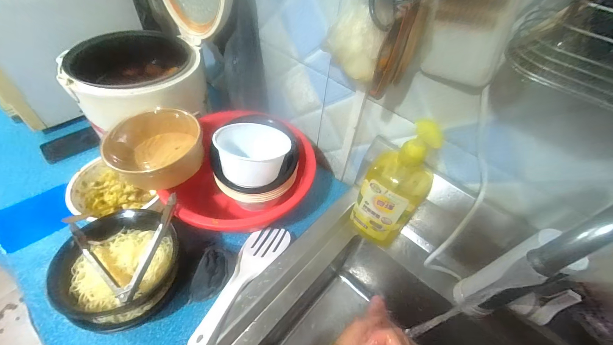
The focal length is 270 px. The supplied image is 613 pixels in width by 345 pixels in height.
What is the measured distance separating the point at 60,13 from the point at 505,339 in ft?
3.712

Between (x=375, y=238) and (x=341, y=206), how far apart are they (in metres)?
0.108

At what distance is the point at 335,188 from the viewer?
2.221ft

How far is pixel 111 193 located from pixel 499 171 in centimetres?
69.0

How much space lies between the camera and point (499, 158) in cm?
39.3

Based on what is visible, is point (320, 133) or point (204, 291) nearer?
point (204, 291)

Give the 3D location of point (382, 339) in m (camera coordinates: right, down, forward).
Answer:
(0.099, 0.219, 0.352)

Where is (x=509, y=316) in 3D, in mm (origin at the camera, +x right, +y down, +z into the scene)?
(353, 251, 467)

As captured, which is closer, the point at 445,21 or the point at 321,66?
the point at 445,21

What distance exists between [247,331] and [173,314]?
147 millimetres

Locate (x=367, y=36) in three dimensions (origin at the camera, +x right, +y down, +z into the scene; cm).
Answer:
(8.6, -19.3, 37.9)

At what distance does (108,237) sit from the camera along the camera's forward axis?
0.456 metres

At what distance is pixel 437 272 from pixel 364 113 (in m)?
0.329

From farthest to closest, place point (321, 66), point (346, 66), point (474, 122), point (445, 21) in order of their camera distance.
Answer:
point (321, 66)
point (346, 66)
point (474, 122)
point (445, 21)

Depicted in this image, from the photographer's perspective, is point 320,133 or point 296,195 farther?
point 320,133

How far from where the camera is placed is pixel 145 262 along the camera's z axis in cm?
39.0

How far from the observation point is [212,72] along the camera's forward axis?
0.852 meters

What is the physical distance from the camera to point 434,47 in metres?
0.366

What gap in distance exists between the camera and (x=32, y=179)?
603 mm

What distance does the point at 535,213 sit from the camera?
0.411m

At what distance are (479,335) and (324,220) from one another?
396mm

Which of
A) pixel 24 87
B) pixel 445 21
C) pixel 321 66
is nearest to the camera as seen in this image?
pixel 445 21

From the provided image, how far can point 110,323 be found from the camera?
0.397m
